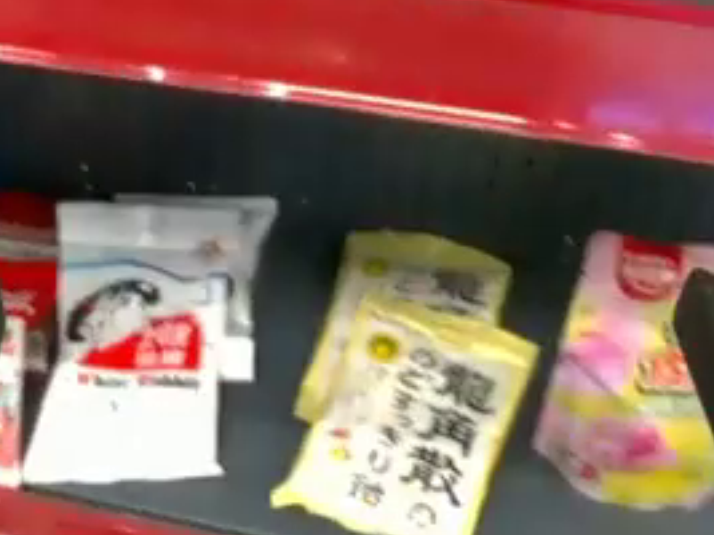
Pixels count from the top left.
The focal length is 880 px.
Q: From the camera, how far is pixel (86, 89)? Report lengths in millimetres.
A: 734 millimetres.
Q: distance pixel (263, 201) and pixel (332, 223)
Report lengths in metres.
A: 0.064 metres.
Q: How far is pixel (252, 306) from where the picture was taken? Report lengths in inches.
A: 28.0 inches.
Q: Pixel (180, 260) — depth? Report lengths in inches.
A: 26.6 inches.
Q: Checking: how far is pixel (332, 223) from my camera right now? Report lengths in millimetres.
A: 779 millimetres.
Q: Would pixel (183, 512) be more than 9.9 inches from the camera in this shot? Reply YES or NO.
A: YES.
